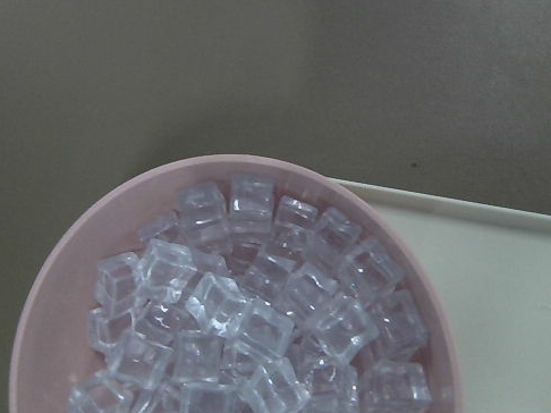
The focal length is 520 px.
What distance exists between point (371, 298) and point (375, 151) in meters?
0.111

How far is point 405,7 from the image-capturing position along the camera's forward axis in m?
0.326

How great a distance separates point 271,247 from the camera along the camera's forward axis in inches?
10.52

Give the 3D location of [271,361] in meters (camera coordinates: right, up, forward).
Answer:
(-0.002, -0.075, 0.258)

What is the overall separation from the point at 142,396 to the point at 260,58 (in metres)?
0.216

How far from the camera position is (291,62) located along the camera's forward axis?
1.117ft

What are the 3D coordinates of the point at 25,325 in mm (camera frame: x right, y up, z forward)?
(-116, -55, 250)

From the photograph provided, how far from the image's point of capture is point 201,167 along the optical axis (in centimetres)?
24.3

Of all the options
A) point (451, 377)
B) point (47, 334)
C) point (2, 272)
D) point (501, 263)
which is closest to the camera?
point (451, 377)

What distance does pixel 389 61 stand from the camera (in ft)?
1.067

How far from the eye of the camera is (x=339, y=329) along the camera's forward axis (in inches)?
9.73

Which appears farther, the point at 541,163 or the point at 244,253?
the point at 541,163

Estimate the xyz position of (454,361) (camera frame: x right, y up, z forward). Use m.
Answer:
(0.070, -0.061, 0.204)

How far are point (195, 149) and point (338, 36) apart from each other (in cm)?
11.9

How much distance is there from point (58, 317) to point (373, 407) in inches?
6.32

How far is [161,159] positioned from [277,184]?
0.135 m

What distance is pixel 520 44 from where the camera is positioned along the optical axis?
307 millimetres

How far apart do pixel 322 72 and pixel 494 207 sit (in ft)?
0.443

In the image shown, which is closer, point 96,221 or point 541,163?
point 96,221

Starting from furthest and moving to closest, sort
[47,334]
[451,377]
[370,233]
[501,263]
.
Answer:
[501,263]
[47,334]
[370,233]
[451,377]

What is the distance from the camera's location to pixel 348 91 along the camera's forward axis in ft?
1.081

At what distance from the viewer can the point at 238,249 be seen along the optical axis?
0.271m

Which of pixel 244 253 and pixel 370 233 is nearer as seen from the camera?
pixel 370 233
